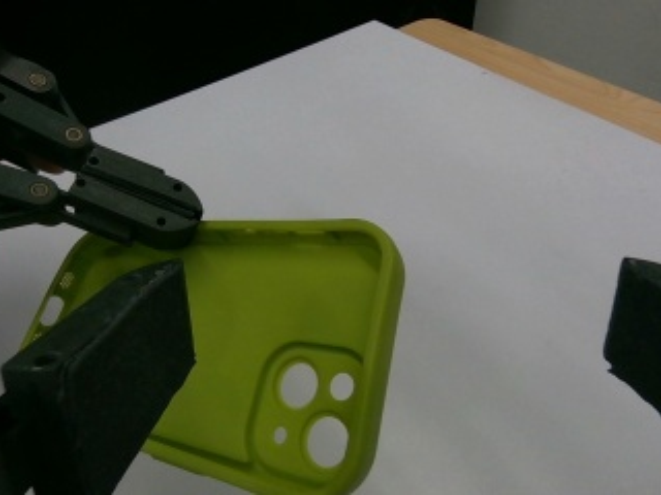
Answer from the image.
- Estimate the true distance between the spot at x=153, y=403 and the spot at x=546, y=122. (in metres) Answer in a sentence.
- The straight-line distance between the spot at x=153, y=403 and the spot at x=546, y=122 is 0.406 m.
- How far is the spot at x=546, y=122 from me, looking through this camera (metres)? Answer in a sentence.
- Measured from the camera, the spot at x=546, y=122 is 0.389 m away.
- Calculate the distance from the spot at x=471, y=143 to the spot at x=498, y=143. (in metres) Answer in a sentence.
- The spot at x=498, y=143 lies at a distance from the spot at x=471, y=143 of about 0.023 m.
- Quick one: depth of the spot at x=259, y=355 (metres)? Answer in a sentence.
- The spot at x=259, y=355 sits 0.138 m from the camera.
- In the actual world, the spot at x=410, y=372 is how far from the spot at x=509, y=265 (metres)? Answer in a sentence.
- The segment joining the spot at x=410, y=372 and the spot at x=509, y=265 has a length of 0.102 m.
